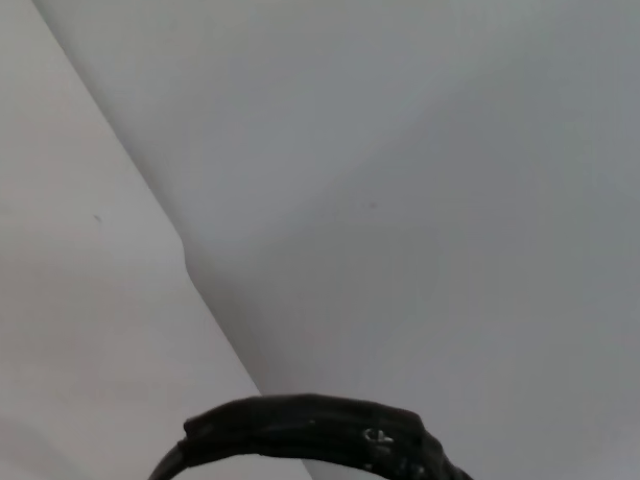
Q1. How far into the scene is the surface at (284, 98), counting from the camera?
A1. Close to 56.5 cm.

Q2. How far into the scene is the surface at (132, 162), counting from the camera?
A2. Close to 62.3 cm.

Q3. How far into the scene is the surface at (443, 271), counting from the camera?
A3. Close to 48.4 cm.

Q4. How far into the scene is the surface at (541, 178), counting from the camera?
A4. Close to 45.8 cm.

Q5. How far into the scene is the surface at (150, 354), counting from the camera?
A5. Close to 42.3 cm.

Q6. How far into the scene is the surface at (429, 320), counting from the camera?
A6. Close to 48.5 cm.

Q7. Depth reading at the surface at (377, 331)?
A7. Maybe 50.3 cm.

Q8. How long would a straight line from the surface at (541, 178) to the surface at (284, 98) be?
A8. My estimate is 23.4 cm.

